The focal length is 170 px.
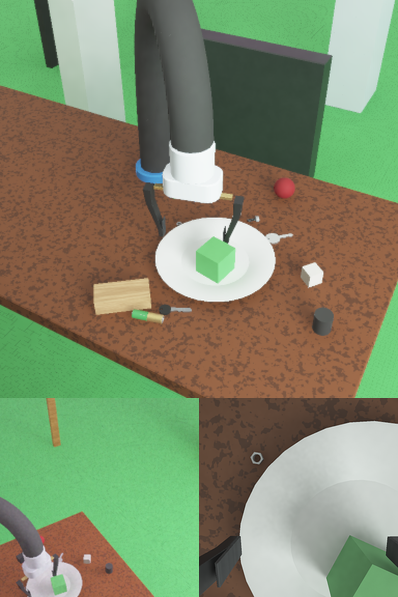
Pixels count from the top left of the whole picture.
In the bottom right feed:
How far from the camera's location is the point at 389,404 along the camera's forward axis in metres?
0.142

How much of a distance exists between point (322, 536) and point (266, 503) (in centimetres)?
6.0

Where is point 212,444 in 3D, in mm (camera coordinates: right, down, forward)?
(-77, -48, 147)

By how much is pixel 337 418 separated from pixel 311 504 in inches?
3.04

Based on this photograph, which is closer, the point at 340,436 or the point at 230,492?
the point at 340,436

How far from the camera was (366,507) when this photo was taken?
0.499 ft

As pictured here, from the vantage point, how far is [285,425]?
0.144 meters

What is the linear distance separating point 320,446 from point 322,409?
3.4cm

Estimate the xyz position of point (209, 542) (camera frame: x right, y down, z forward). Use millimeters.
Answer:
(-88, 44, 162)

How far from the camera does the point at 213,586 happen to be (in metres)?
0.170

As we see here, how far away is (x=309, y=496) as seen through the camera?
0.490ft

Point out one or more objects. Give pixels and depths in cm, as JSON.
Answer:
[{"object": "plate", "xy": [331, 504], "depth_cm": 15.2}, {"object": "cube", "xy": [367, 573], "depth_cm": 11.0}, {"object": "nut", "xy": [253, 457], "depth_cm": 14.6}]

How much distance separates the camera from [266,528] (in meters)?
0.148

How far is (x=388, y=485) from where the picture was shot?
5.84 inches

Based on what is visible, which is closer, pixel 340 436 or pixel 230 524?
pixel 340 436

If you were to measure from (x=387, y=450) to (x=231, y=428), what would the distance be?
0.435 ft

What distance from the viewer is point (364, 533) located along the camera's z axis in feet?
0.512
